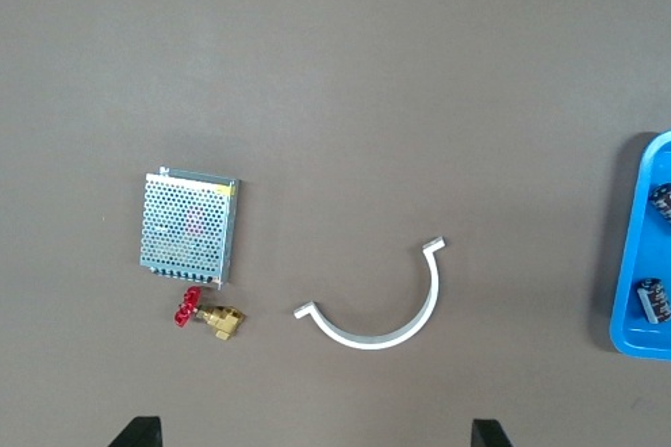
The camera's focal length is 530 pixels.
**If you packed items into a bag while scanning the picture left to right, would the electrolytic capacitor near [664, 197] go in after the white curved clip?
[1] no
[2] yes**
2

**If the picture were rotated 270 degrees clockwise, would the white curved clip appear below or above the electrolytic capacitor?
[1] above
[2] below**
2

